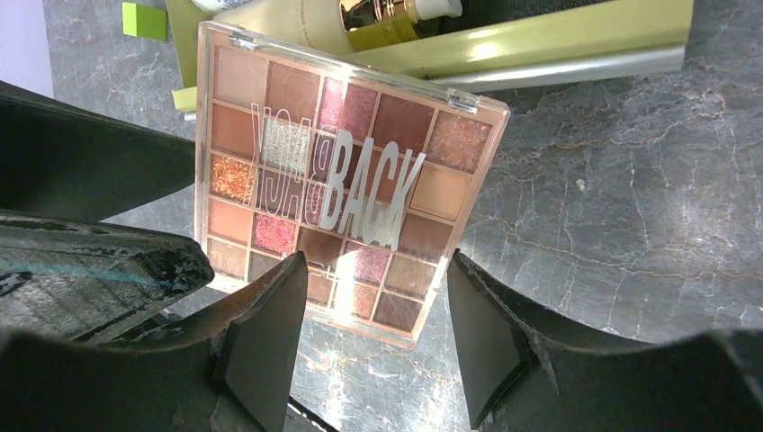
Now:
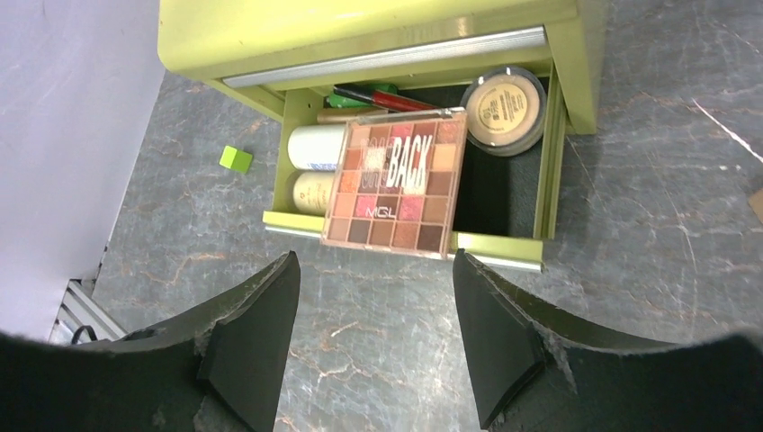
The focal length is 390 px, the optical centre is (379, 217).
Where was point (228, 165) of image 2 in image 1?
[133, 30]
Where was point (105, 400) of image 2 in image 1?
on the gripper
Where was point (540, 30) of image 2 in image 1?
out of view
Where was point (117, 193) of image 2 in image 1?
hidden
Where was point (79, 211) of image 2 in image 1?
hidden
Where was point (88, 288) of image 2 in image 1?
hidden
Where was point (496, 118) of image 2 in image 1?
out of view
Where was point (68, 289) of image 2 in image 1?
hidden
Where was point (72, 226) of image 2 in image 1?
hidden
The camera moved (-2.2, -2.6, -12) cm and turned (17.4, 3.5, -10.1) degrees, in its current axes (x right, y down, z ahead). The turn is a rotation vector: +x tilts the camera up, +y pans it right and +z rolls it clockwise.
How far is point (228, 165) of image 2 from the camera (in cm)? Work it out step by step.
Same point in image 1: (133, 30)
Lens distortion: small
With the camera's turn undone = (133, 30) rotated by (-17.4, -3.5, 10.1) degrees = (152, 118)
Parallax in x = 152 - 228 = -76 px
Pixels from centre = 152 - 379 = -227 px
Depth = (focal length * move right - pixels from centre * move ahead) / parallax = (390 * (-2.2) - (-227) * (-12)) / (-76) = (-858 - 2724) / (-76) = -3582 / (-76) = 47.1 cm
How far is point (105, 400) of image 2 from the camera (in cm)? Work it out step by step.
Same point in image 1: it moves with the camera, so can't triangulate
Estimated depth ~ 4.9 cm
